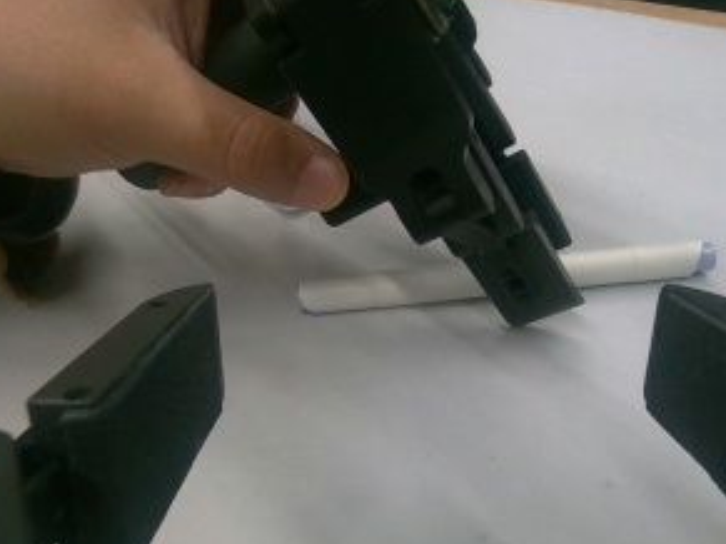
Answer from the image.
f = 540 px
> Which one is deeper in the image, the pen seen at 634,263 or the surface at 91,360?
The pen seen at 634,263.
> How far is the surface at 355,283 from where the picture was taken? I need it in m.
~0.191 meters.
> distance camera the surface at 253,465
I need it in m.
~0.153 meters.
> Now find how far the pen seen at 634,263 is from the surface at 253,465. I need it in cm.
~14.1 centimeters.
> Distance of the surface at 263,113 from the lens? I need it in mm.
~136 millimeters.
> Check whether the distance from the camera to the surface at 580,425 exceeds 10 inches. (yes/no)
No.
